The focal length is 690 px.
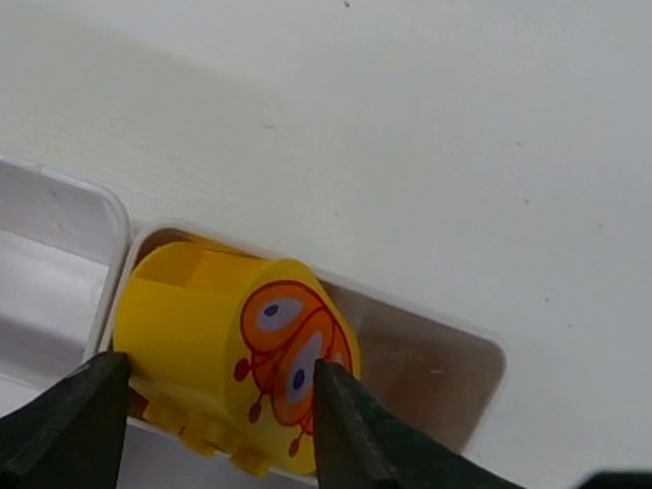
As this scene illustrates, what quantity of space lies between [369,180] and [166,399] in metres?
0.180

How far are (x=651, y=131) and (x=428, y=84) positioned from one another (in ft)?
0.364

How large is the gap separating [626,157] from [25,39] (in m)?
0.278

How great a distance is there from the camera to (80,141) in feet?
0.930

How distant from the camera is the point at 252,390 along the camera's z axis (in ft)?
0.479

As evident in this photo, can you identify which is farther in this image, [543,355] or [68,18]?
[543,355]

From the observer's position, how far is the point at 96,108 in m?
0.287

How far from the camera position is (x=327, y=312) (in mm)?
161

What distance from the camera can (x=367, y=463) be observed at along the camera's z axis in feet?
0.282

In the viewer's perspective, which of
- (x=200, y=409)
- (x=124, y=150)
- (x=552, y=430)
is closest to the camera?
(x=200, y=409)

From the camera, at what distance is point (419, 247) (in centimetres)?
31.1

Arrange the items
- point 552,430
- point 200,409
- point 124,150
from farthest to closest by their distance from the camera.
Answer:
point 552,430 > point 124,150 > point 200,409

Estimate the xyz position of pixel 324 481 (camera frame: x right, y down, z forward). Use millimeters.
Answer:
(0, 41, 118)

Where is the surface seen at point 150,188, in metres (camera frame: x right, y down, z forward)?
(-0.075, -0.024, 0.287)

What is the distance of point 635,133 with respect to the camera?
344 mm

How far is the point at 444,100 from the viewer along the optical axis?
0.324 metres

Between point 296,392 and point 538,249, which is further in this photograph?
point 538,249

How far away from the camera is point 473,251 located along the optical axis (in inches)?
12.46

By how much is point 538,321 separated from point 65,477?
261mm

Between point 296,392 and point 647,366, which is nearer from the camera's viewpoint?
point 296,392

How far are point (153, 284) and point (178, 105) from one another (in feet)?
0.542

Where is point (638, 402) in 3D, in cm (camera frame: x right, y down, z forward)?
(14.2, 7.3, 32.4)

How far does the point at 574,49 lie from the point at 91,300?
25.1 cm
